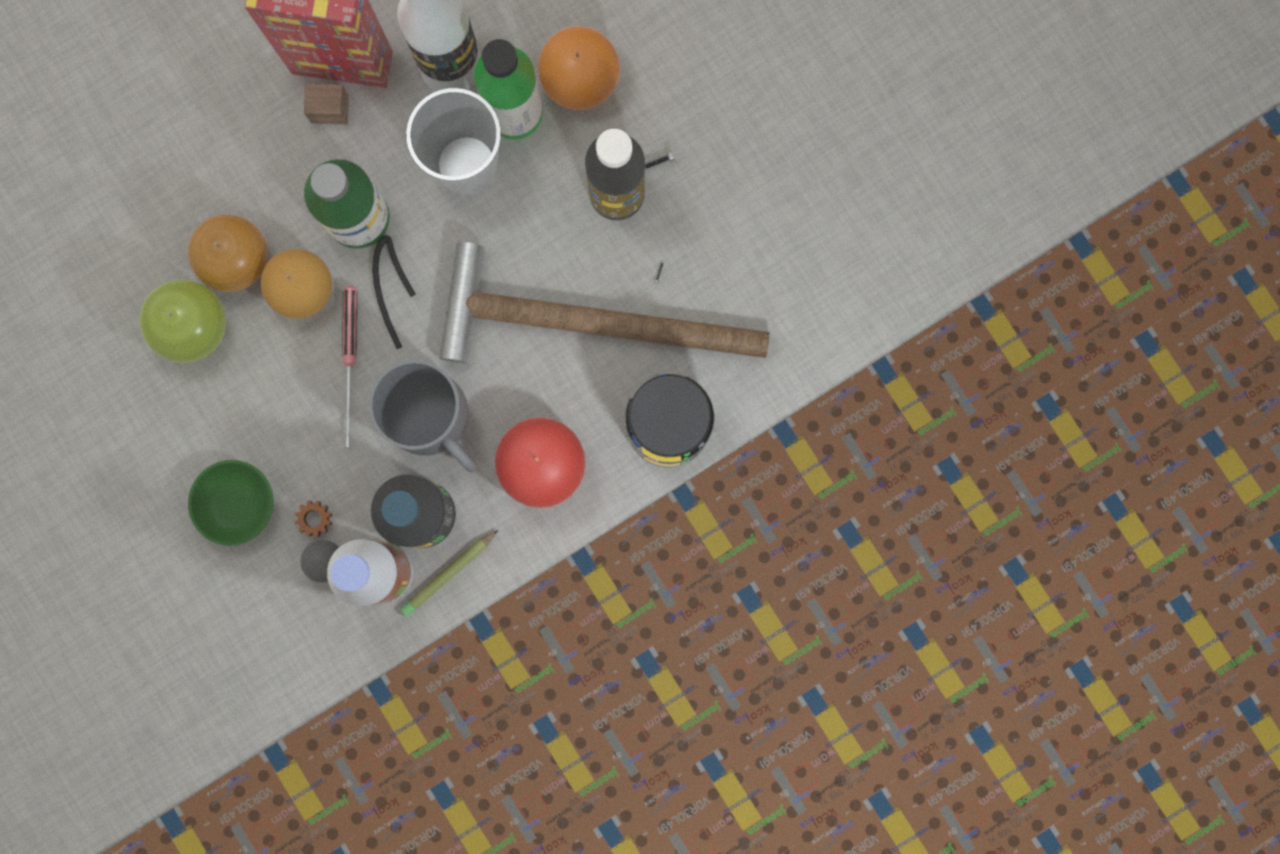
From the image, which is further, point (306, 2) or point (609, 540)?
point (609, 540)

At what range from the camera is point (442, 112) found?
1.423m

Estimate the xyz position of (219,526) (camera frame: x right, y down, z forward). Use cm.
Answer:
(-39.0, 9.2, 145.5)

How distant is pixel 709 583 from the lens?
6.786 feet

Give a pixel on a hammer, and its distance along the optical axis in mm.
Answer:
[573, 318], 1453 mm

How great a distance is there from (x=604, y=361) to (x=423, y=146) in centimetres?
25.8

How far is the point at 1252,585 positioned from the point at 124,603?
142.6 centimetres

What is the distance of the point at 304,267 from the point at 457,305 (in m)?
0.142

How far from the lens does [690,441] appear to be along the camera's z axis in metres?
1.363

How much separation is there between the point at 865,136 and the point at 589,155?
293 millimetres

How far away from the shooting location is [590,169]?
136.4 centimetres

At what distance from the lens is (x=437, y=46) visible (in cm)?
136.1

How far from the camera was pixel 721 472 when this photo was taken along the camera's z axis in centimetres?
208.1

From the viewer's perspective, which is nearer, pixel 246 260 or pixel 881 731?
pixel 246 260

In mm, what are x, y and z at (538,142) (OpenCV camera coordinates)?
(-97, -271, 1493)

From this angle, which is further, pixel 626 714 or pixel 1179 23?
pixel 626 714

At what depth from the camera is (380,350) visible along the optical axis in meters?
1.476

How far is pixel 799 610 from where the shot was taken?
2065 mm
